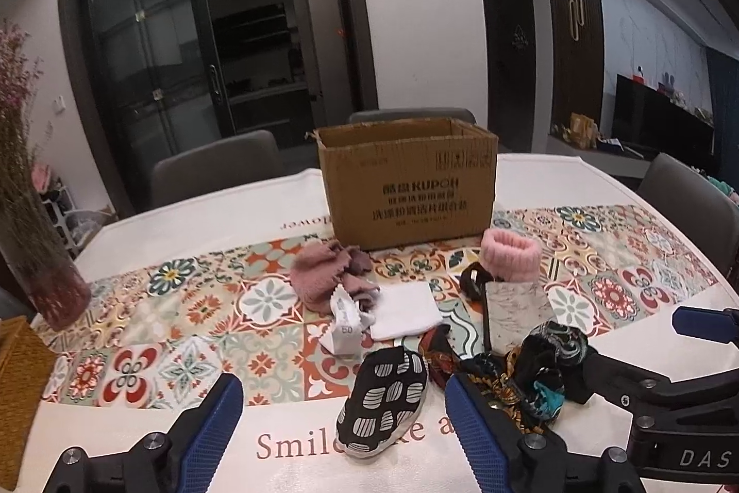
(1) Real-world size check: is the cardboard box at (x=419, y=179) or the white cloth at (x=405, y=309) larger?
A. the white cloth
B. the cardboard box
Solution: B
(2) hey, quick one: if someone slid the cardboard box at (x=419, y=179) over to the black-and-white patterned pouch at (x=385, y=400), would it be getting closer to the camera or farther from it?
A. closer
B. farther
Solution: A
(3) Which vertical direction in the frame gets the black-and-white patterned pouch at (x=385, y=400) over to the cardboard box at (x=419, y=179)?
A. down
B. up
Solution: B
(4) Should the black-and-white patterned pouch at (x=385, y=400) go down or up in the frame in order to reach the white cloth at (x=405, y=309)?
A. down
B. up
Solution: B
